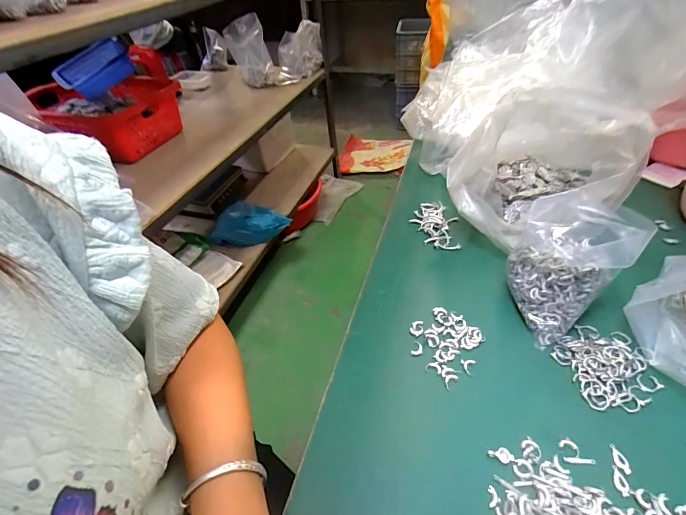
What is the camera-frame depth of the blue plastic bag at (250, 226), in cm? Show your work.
Edges: (215, 222), (290, 222)
Real span across the view ≈ 28.4 cm
Span in the image = 290 − 215 = 75 px
Focal length ≈ 340 px
Distance from the camera = focal length × real span ÷ span in the image = 340 × 28.4 ÷ 75 = 128.7 cm
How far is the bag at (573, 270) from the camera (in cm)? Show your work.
Edges: (654, 224), (536, 345)
Real span across the view ≈ 17.9 cm
Span in the image = √((654 − 536)² + (345 − 224)²) = 169 px
Distance from the camera = focal length × real span ÷ span in the image = 340 × 17.9 ÷ 169 = 36.0 cm
